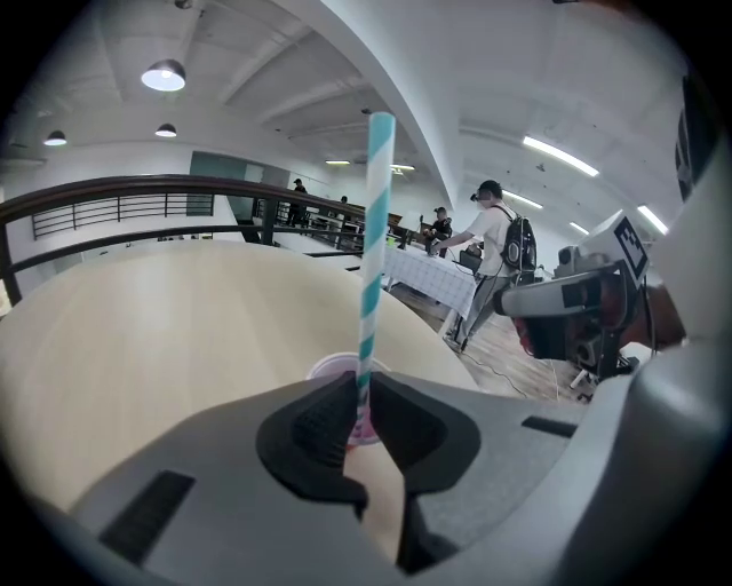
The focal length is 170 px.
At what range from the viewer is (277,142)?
463.9 centimetres

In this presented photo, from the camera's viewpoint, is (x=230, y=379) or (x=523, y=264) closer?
(x=230, y=379)

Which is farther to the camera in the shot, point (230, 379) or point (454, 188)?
point (454, 188)

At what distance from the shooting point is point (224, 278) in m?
0.339

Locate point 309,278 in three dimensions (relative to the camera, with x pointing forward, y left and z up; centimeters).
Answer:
(47.2, 15.5, 3.2)

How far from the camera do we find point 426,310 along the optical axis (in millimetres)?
2318

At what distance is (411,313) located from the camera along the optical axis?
16.93 inches

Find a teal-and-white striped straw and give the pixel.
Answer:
(372,252)

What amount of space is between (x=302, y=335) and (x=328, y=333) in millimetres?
47

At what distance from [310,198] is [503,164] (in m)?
5.003

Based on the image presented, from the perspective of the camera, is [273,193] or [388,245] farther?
[388,245]

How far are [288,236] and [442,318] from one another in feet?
14.386

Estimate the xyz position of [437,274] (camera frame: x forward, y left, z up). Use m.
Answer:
(1.241, -0.550, 0.122)

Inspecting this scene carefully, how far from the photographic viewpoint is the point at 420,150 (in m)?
2.010

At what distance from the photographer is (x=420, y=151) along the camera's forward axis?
2049 mm

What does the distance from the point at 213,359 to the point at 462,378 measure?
38.6cm

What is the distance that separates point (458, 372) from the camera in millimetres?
273

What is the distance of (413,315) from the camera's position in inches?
16.55
